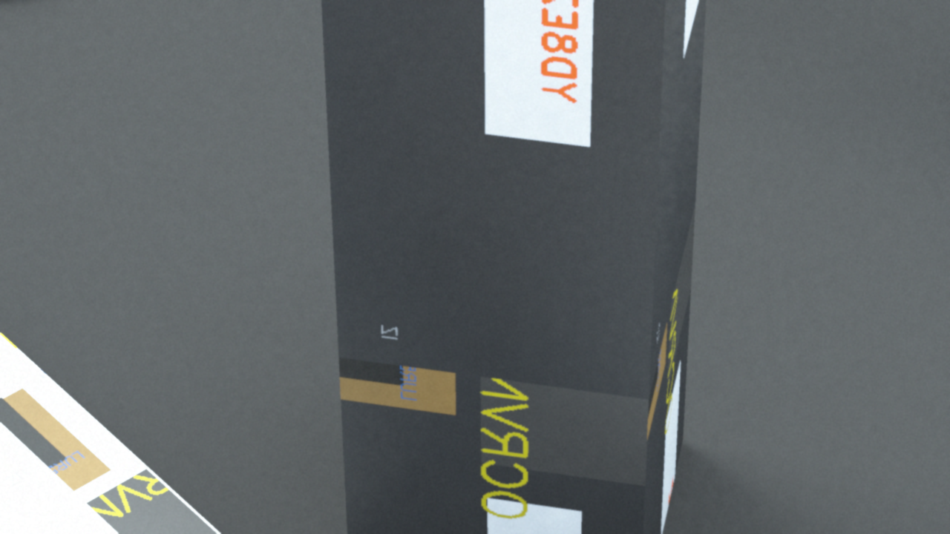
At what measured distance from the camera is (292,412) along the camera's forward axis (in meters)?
0.74

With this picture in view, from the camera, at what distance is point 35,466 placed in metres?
0.71

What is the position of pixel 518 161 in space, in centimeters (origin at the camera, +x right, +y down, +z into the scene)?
(0.8, -2.1, 60.2)

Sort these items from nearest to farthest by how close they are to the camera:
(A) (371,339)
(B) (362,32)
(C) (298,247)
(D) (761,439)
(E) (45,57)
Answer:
(B) (362,32) → (A) (371,339) → (D) (761,439) → (C) (298,247) → (E) (45,57)

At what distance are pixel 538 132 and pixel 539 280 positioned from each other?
0.04 metres

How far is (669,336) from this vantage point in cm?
66.3

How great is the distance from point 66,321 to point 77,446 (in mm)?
58

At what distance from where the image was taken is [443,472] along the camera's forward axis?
0.66m

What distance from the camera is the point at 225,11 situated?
86.3 cm

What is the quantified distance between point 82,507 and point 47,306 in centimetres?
8.4

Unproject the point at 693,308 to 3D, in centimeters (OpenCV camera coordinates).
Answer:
(5.4, 1.0, 76.8)

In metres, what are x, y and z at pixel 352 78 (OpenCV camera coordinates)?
(-0.024, -0.036, 0.597)

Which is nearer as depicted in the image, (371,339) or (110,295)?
(371,339)

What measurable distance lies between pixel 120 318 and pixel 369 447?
0.412 ft

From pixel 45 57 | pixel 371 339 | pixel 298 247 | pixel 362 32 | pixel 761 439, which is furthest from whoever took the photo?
pixel 45 57

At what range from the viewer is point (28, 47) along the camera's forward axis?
2.791 feet

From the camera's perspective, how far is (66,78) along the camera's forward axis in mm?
840

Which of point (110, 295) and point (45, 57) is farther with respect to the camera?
point (45, 57)

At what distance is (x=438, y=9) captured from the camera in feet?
1.91

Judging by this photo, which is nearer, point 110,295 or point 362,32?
point 362,32

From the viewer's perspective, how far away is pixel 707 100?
831 mm

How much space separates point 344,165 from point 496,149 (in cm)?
3.2
